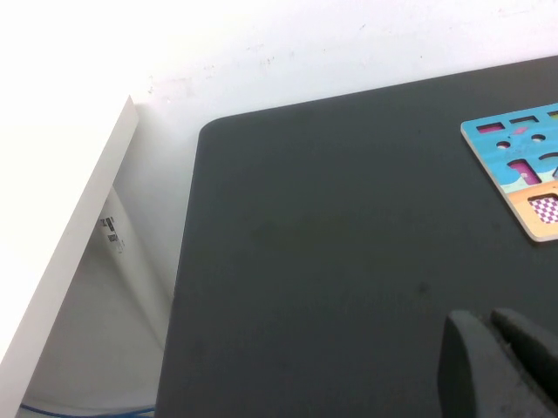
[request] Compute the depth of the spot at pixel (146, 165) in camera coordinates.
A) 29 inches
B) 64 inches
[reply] A
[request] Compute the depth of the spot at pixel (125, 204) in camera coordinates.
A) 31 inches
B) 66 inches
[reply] A
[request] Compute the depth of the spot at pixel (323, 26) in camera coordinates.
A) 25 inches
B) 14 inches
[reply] A
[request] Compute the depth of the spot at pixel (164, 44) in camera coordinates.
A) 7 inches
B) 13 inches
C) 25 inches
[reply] C
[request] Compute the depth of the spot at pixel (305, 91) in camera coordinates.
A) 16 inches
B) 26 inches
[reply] B
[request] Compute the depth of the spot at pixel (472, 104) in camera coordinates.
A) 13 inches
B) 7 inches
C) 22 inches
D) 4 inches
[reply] C
